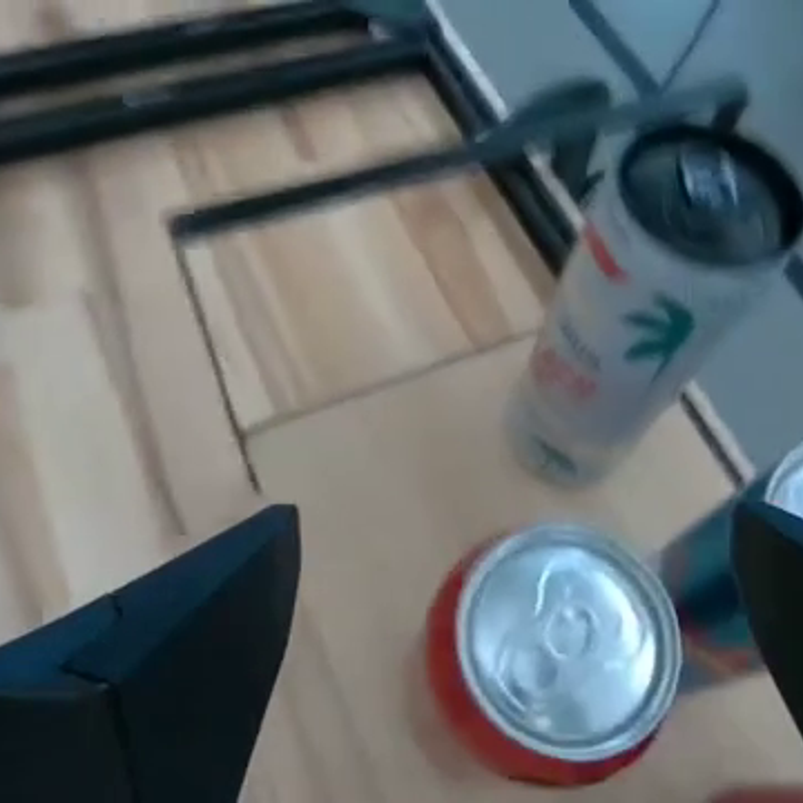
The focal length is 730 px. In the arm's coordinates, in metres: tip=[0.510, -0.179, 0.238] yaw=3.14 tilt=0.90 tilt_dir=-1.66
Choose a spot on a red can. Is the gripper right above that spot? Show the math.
Red can: pixel (554, 632)
Where the gripper would land: (469, 630)
Gap right in the image ≈ 0.020 m
Gap up in the image ≈ 0.000 m
Image right, in the arm's axes = (cos(yaw), sin(yaw)) = (cos(3.14), sin(3.14)) = (-1.000, 0.002)
Image up, in the arm's axes = (-sin(yaw), cos(yaw)) = (-0.002, -1.000)
Move = gap right * image right + gap up * image up = 0.020 * (-1.000, 0.002) + 0.000 * (-0.002, -1.000) = (-0.020, 0.000) m
Target = tip + move = (0.510, -0.179) + (-0.020, 0.000) = (0.490, -0.179) m
Distance to move = sqrt((-0.020)^2 + 0.000^2) = 0.02000 m
Lined up (within 0.02 m)? 0.02000 >= 0.02, so no
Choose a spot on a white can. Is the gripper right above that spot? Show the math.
White can: pixel (676, 259)
Where the gripper would land: (469, 630)
Gap right in the image ≈ 0.051 m
Gap up in the image ≈ 0.088 m
Image right, in the arm's axes = (cos(yaw), sin(yaw)) = (cos(3.14), sin(3.14)) = (-1.000, 0.002)
Image up, in the arm's axes = (-sin(yaw), cos(yaw)) = (-0.002, -1.000)
Move = gap right * image right + gap up * image up = 0.051 * (-1.000, 0.002) + 0.088 * (-0.002, -1.000) = (-0.051, -0.088) m
Target = tip + move = (0.510, -0.179) + (-0.051, -0.088) = (0.459, -0.267) m
Distance to move = sqrt((-0.051)^2 + (-0.088)^2) = 0.102 m
Lined up (within 0.02 m)? 0.102 >= 0.02, so no
